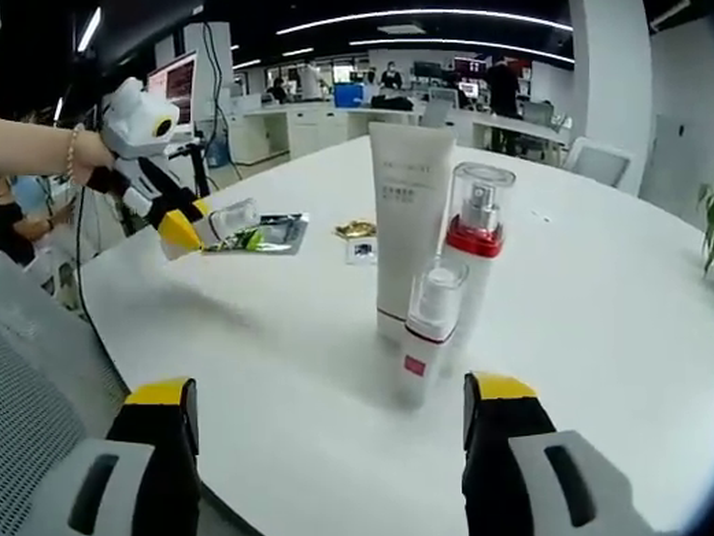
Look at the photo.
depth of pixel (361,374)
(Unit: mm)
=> 239mm.
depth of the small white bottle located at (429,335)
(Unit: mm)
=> 164mm.
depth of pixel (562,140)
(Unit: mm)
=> 1802mm.
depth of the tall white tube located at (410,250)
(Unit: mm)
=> 211mm.
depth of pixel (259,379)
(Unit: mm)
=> 232mm.
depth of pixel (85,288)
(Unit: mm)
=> 321mm.
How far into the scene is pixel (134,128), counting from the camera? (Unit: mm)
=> 200mm.
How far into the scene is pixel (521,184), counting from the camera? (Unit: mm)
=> 648mm.
